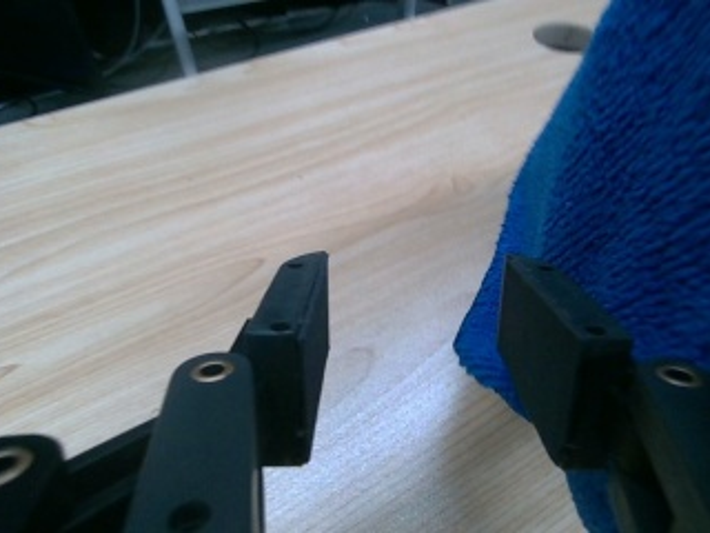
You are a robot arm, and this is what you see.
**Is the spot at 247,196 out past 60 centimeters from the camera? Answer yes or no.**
No.

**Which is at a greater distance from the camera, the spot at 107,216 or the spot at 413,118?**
spot at 413,118

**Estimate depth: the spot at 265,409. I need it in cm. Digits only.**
8.0

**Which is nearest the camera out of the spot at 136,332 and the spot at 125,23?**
spot at 136,332

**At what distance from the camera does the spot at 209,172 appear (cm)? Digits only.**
25.3

